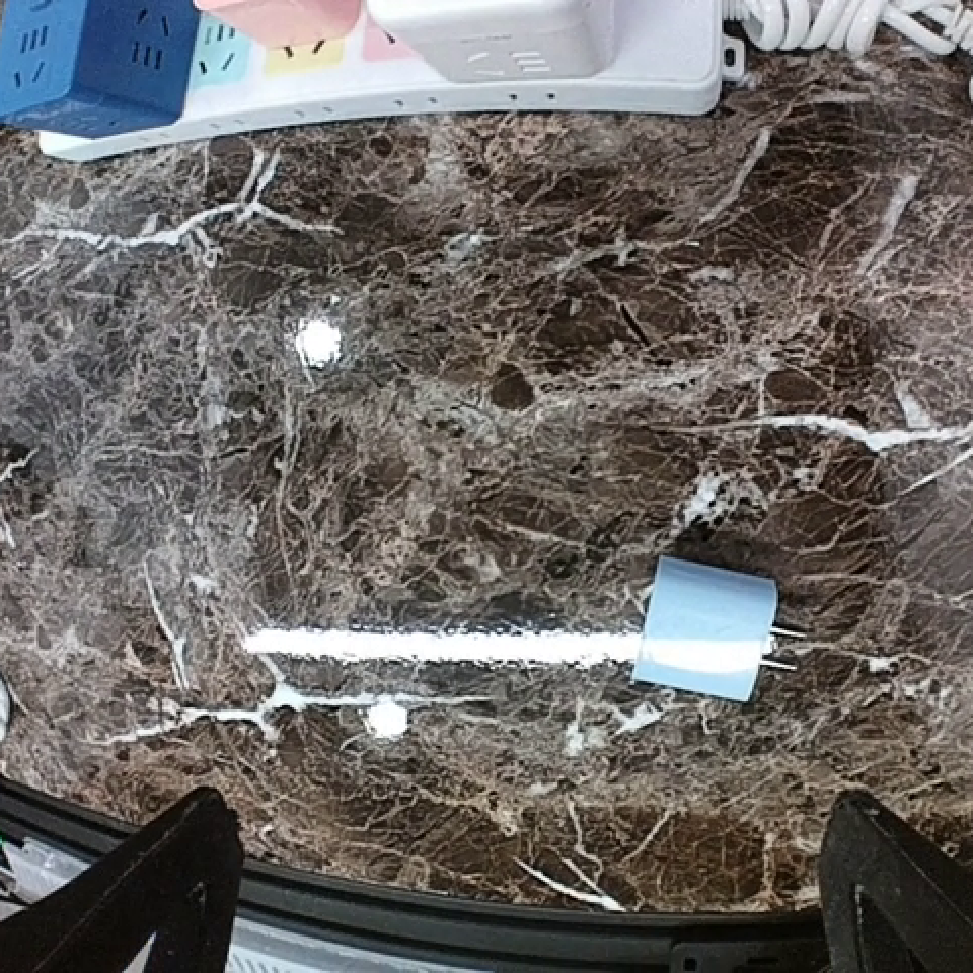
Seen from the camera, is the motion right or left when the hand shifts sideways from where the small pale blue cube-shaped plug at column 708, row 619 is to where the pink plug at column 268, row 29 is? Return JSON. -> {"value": "left"}
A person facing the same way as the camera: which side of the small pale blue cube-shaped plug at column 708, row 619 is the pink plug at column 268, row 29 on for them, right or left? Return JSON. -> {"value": "left"}
